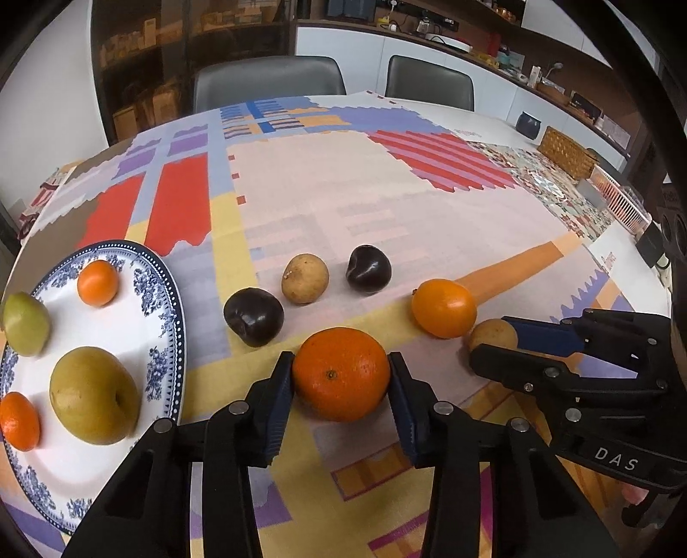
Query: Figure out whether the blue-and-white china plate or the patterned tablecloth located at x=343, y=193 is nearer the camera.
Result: the blue-and-white china plate
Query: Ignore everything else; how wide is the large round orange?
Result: 0.039m
